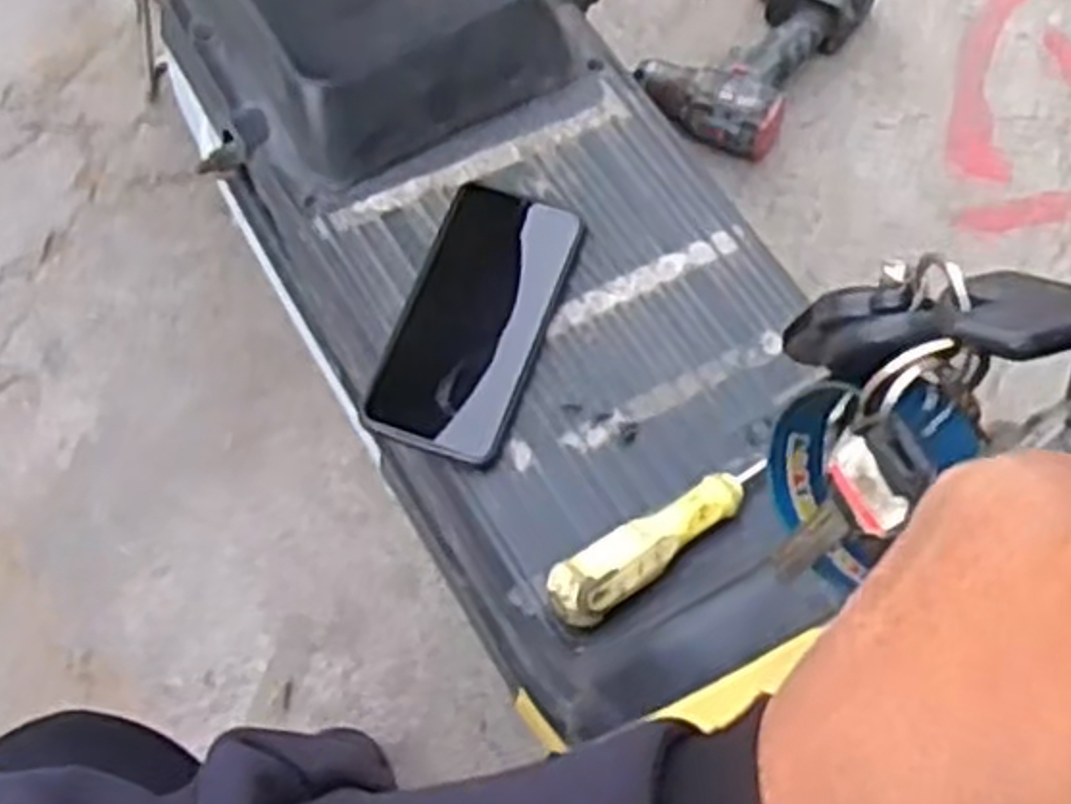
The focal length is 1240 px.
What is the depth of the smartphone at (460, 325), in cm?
68.6
